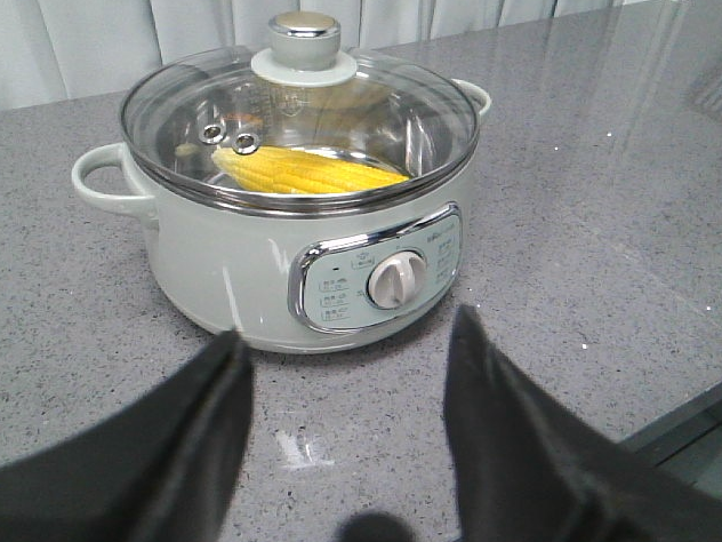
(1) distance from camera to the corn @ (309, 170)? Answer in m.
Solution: 0.41m
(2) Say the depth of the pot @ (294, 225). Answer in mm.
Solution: 300mm
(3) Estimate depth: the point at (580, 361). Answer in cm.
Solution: 40cm
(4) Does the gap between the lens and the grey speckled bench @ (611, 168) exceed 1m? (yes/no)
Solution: No
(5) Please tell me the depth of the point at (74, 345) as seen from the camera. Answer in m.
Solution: 0.40m
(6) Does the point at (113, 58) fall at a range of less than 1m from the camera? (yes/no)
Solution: Yes
